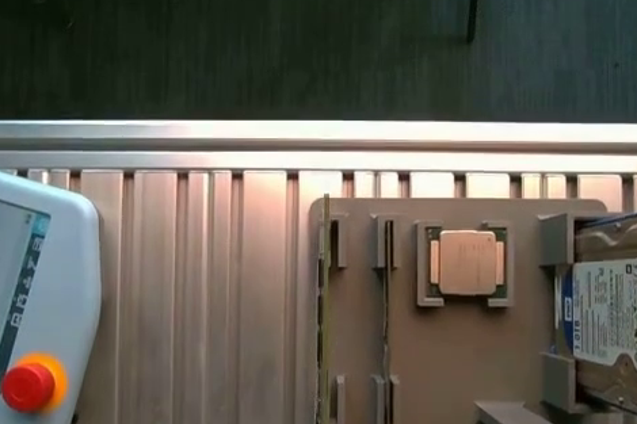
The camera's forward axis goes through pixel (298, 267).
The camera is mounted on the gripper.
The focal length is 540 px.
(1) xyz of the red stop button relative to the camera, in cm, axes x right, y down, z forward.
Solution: (-16.3, 7.0, 32.4)
